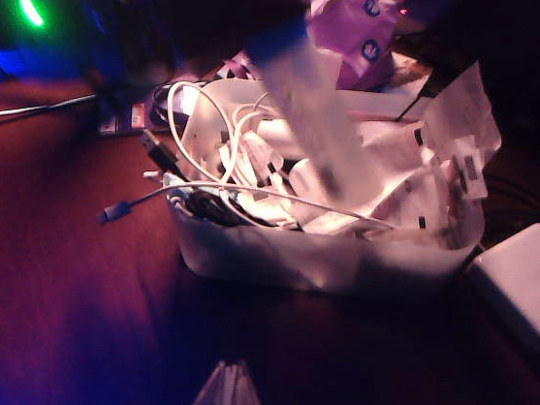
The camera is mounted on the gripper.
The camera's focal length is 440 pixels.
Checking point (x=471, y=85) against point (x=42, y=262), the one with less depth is point (x=471, y=85).
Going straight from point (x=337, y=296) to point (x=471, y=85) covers 7 in.
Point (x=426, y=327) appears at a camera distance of 14 in.
